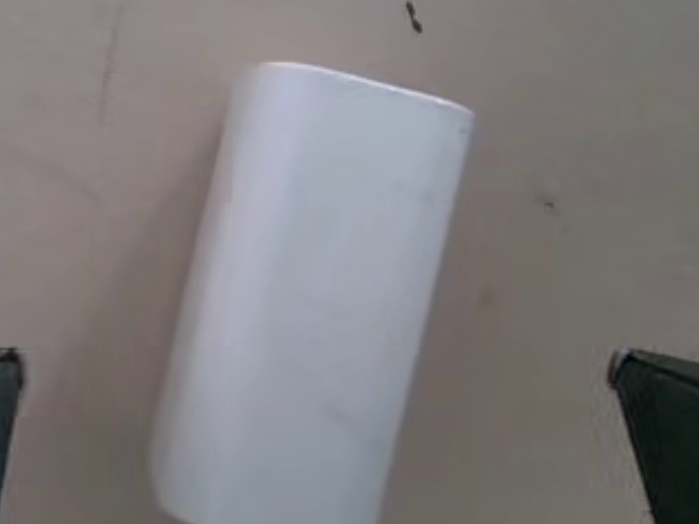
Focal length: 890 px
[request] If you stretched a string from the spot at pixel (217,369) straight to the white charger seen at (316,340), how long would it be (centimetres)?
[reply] ~1.4 centimetres
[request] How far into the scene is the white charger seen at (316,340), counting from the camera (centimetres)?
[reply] ~11.2 centimetres
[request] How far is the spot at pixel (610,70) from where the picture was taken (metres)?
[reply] ~0.146 metres
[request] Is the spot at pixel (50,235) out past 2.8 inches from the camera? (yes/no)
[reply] yes
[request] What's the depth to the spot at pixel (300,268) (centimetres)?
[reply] ~11.2 centimetres
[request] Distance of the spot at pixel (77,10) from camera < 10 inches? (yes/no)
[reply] yes
